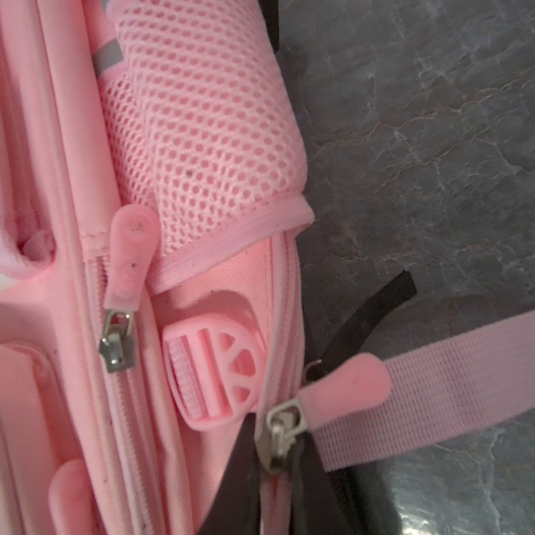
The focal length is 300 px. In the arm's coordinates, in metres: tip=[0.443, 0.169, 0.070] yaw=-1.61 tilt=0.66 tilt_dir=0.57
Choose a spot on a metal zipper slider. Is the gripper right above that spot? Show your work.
Metal zipper slider: at (279, 434)
Spot straight below the gripper: (320, 380)
Error right in the image ≈ 0.008 m, after correcting for the viewing angle (in raw pixels, the point is left of the landing spot)
Error up in the image ≈ 0.006 m, after correcting for the viewing angle (in raw pixels, the point is below the landing spot)
Image right, in the arm's axes = (cos(yaw), sin(yaw)) = (cos(-1.61), sin(-1.61)) = (-0.039, -0.999)
Image up, in the arm's axes = (-sin(yaw), cos(yaw)) = (0.999, -0.039)
Move = error right * image right + error up * image up = 0.008 * (-0.039, -0.999) + 0.006 * (0.999, -0.039) = (0.006, -0.008) m
New position = tip + move = (0.443, 0.169) + (0.006, -0.008) = (0.449, 0.161) m
Distance to move = sqrt(0.006^2 + (-0.008)^2) = 0.010 m
Lined up (within 0.02 m)? 0.010 < 0.02, so yes
